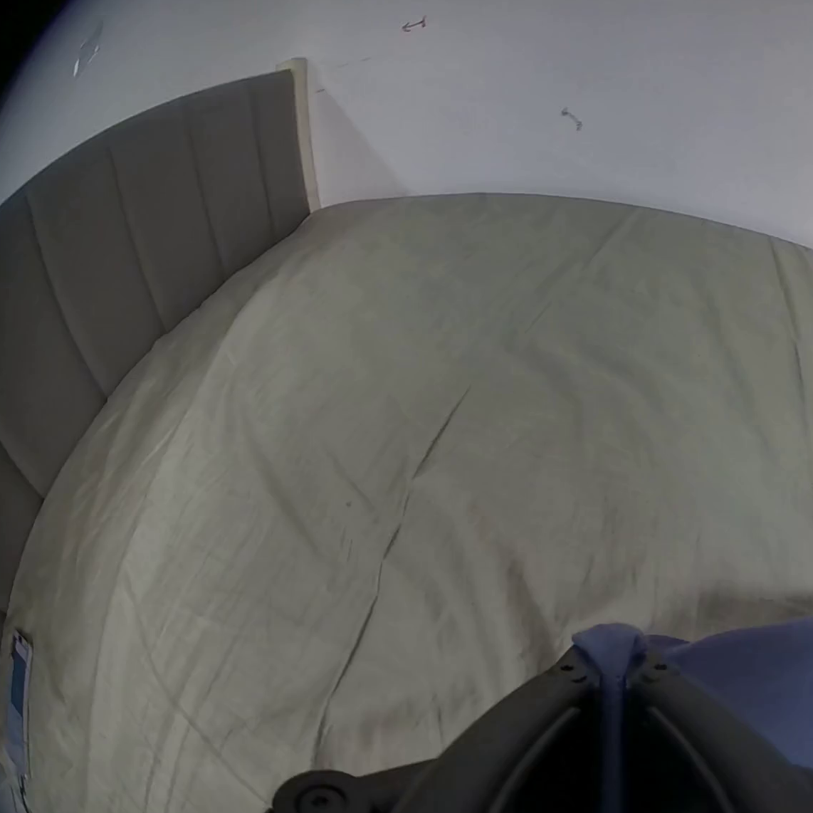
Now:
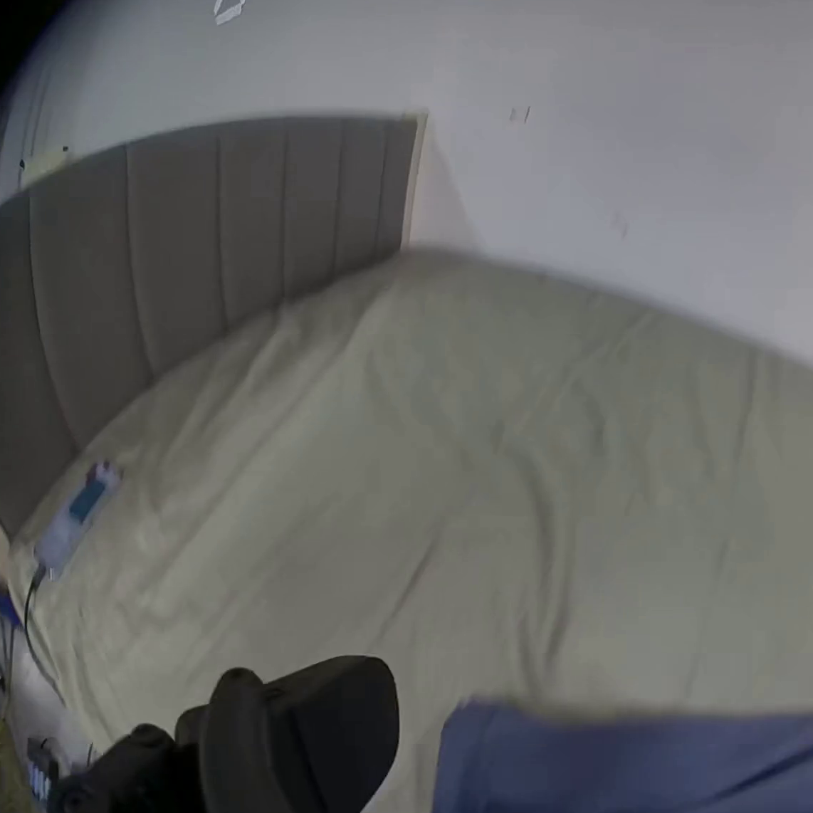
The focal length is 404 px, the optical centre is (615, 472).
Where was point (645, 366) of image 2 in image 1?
[636, 293]
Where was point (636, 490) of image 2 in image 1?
[655, 544]
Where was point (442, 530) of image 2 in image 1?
[327, 716]
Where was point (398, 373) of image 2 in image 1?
[261, 404]
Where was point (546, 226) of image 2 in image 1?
[477, 139]
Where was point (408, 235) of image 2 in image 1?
[316, 199]
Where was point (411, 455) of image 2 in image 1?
[269, 565]
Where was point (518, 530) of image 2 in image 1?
[448, 697]
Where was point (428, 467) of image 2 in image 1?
[293, 585]
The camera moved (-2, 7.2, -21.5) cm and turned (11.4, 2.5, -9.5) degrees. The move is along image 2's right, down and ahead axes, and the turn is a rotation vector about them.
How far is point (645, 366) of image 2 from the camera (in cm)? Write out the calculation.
Match in image 1: (636, 293)
Lens distortion: too large to triangulate
Estimated depth ≈ 67.9 cm
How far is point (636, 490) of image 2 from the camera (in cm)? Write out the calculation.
Match in image 1: (655, 544)
Lens distortion: small
Corrected for the turn = (655, 544) rotated by (-11.4, -2.5, 9.5) degrees = (619, 635)
Shift in y = 635 − 490 = 145 px
Pixels from centre = 635 − 472 = 163 px
Depth = (focal length × move down − pixels from centre × move ahead) / shift = (404 × 7.2 − 163 × (-21.5)) / 145 = (2908.8 − (-3504.5)) / 145 = 6413.3 / 145 = 44.2 cm
